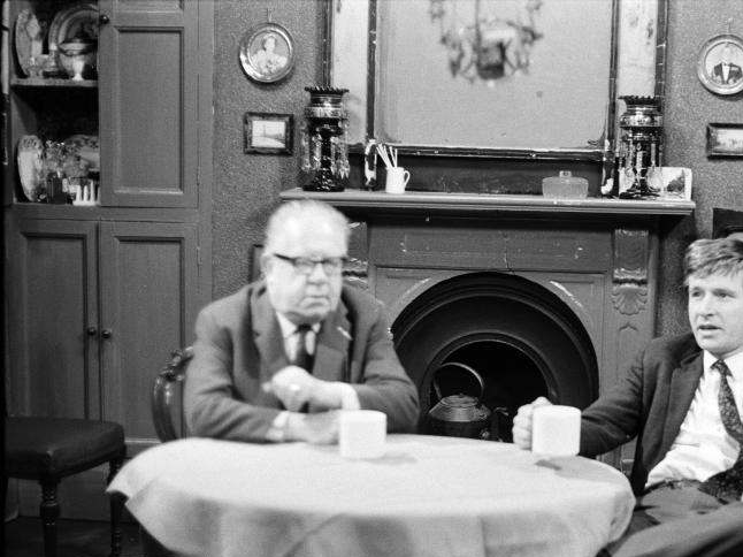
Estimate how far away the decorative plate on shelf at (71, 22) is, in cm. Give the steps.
Opposite edges: (49, 24), (101, 24)
Real size ~ 20.8 cm
Apparent size = 101 - 49 = 52 px
Focal length ~ 1390 px
Depth = focal length * real size / apparent size = 1390 * 20.8 / 52 = 556.0 cm
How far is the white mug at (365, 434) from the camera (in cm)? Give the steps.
Opposite edges: (362, 409), (362, 459)
Real size ~ 9.9 cm
Apparent size = 459 - 409 = 50 px
Depth = focal length * real size / apparent size = 1390 * 9.9 / 50 = 275.2 cm
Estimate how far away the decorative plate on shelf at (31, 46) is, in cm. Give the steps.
Opposite edges: (24, 8), (32, 77)
Real size ~ 27.8 cm
Apparent size = sqrt((32 - 24)**2 + (77 - 8)**2) = 69 px
Depth = focal length * real size / apparent size = 1390 * 27.8 / 69 = 560.0 cm
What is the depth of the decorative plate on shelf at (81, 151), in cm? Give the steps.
Opposite edges: (84, 134), (84, 170)
Real size ~ 14.7 cm
Apparent size = 170 - 134 = 36 px
Depth = focal length * real size / apparent size = 1390 * 14.7 / 36 = 567.6 cm
